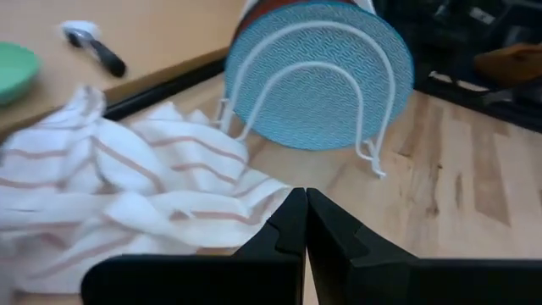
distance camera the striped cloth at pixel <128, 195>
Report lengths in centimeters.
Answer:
about 27.0 centimeters
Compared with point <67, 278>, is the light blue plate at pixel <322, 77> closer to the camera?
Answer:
no
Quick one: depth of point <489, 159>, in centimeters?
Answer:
about 48.7 centimeters
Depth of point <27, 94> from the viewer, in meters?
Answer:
about 0.440 meters
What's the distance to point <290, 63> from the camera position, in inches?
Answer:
about 12.4 inches
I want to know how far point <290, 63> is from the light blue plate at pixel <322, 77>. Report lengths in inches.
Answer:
about 1.6 inches
